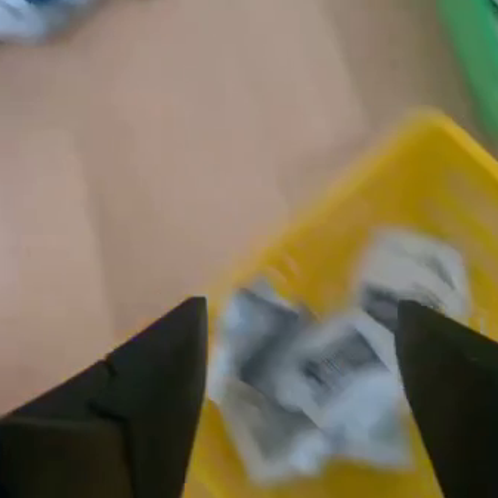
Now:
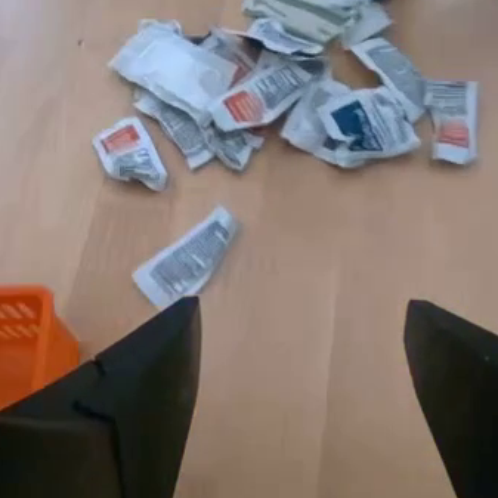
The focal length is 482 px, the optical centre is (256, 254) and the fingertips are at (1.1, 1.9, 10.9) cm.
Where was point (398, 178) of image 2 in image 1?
[105, 23]
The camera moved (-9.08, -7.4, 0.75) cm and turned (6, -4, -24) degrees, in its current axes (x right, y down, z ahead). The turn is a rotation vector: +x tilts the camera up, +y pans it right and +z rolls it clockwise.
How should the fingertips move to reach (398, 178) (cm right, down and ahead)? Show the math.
In image 1: (105, 23)
Lens distortion: small
Corrected for the turn = (105, 23) rotated by (-6, 4, 24) degrees = (236, 52)
Parallax in x = 236 − 398 = -162 px
Pixels from centre = 236 − 256 = -20 px
Depth = (focal length × move right − pixels from centre × move ahead) ÷ parallax = (482 × (-9.08) − (-20) × 0.75) ÷ (-162) = (-4376.56 − (-15)) ÷ (-162) = -4361.56 ÷ (-162) = 26.9 cm
Right of the camera = (x − centre x) × depth ÷ focal length = (398 − 256) × 26.9 ÷ 482 = 7.9 cm
Down from the camera = (y − centre y) × depth ÷ focal length = (178 − 254) × 26.9 ÷ 482 = -4.2 cm
From the fingertips = (right, down, depth) − fingertips = (7.9, -4.2, 26.9) − (1.1, 1.9, 10.9) = (6.8, -6.1, 16.0) cm
Between the fingers? no
